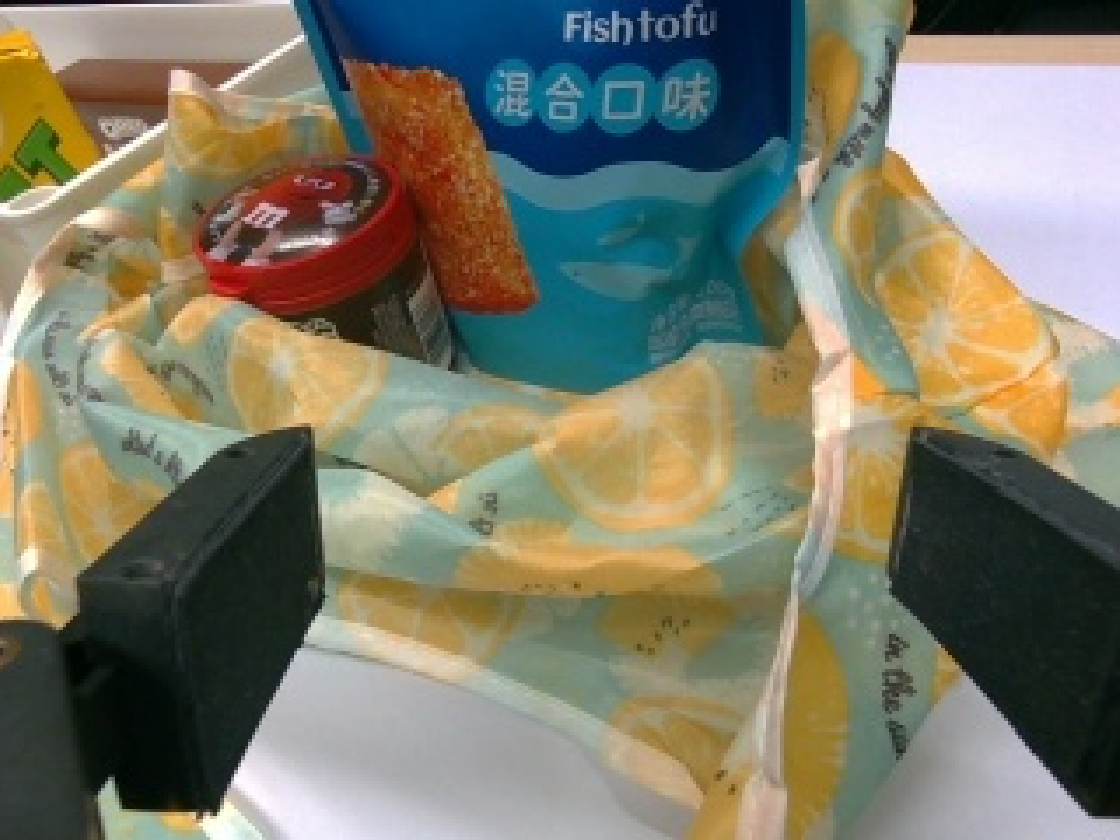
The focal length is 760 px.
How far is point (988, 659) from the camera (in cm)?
8.3
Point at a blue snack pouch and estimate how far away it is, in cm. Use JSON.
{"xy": [582, 131], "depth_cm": 19.0}
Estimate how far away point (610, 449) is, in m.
0.17
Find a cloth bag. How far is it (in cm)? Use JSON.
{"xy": [607, 551], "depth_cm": 14.5}
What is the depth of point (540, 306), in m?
0.23
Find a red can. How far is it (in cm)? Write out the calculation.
Location: (309, 250)
Edges: (210, 211), (427, 268)
Apparent size = √((427 − 210)² + (268 − 211)²) = 224 px
Real size ≈ 6.7 cm
Distance = focal length × real size ÷ apparent size = 760 × 6.7 ÷ 224 = 22.7 cm
